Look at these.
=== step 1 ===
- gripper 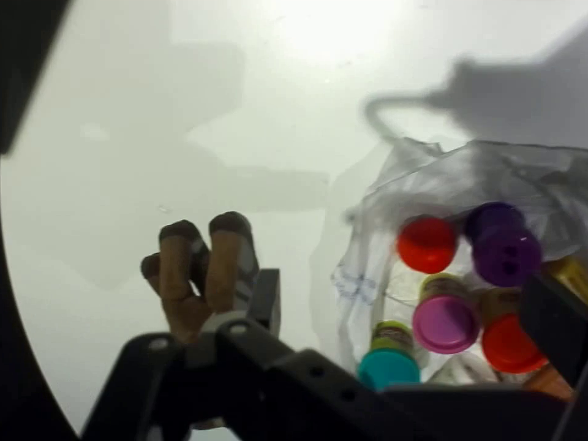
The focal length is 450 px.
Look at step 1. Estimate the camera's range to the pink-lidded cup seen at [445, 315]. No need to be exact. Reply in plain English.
It's about 0.33 metres away.

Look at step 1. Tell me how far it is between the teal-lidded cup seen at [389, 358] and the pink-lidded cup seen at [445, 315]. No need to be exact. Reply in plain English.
0.06 metres or so.

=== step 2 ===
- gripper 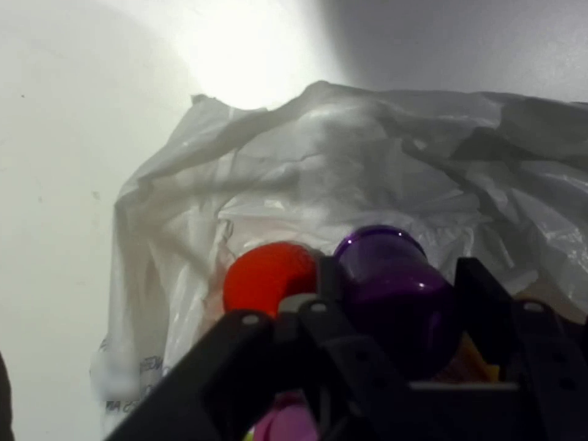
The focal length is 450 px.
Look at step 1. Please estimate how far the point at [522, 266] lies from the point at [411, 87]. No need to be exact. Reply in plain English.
I'd say 0.15 metres.

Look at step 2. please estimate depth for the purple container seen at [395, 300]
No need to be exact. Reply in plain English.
The camera is 0.15 metres from the purple container seen at [395, 300].

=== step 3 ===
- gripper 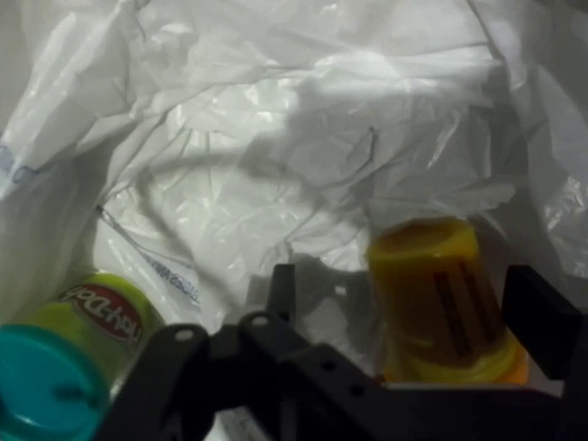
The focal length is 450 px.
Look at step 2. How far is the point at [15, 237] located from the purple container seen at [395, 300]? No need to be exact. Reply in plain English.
About 0.19 metres.

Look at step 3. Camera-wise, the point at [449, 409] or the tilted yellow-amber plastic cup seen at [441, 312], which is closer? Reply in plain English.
The point at [449, 409], I think.

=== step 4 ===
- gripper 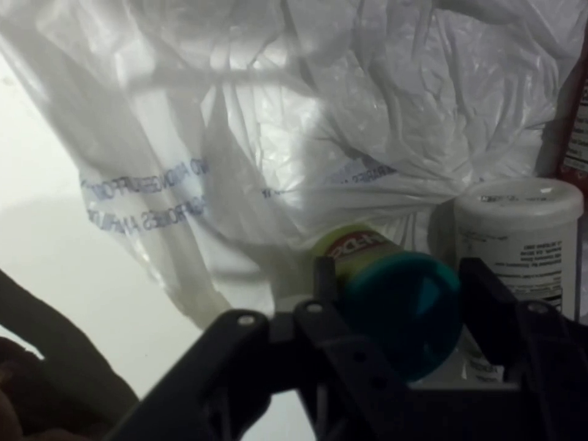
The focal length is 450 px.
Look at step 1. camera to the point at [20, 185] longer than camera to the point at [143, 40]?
yes

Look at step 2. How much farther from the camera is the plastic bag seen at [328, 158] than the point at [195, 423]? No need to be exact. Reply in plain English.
Roughly 0.10 metres farther from the camera.

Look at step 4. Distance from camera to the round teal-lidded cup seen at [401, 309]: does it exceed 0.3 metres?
no

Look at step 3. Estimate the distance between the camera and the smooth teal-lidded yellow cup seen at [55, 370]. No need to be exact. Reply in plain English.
About 0.16 metres.

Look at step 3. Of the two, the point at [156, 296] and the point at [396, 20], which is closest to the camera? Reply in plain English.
It looks like the point at [396, 20] is nearer.

